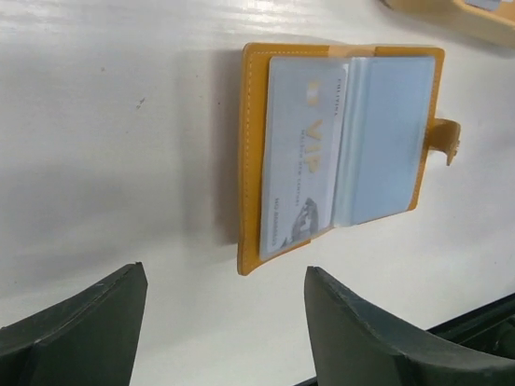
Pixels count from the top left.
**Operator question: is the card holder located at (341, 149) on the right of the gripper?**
yes

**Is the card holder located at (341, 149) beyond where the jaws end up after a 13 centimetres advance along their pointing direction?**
no

